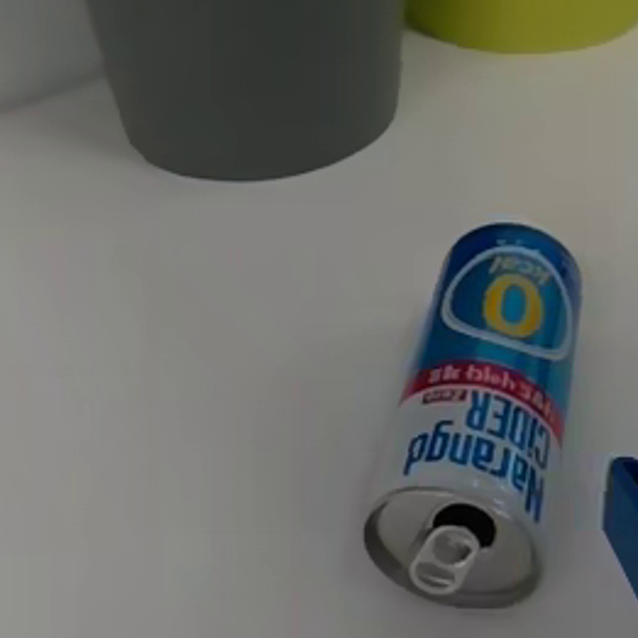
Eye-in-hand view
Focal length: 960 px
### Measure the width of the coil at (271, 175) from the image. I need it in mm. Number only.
not in the image

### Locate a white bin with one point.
no white bin in this image

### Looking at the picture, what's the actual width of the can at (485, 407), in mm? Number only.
50

